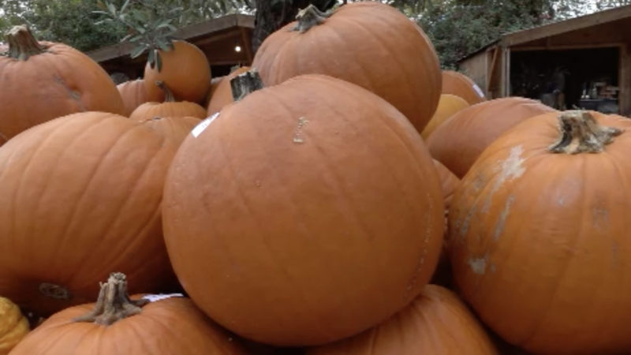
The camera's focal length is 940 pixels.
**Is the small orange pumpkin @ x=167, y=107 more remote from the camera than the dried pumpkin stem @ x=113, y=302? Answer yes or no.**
yes

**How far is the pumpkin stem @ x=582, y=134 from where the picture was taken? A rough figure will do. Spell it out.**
four feet

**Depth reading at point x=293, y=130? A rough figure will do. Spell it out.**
four feet

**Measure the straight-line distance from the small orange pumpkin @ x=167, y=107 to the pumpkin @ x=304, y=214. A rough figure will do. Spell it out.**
four feet

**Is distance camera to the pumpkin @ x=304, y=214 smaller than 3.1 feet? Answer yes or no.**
no

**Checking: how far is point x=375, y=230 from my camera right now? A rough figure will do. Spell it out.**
four feet

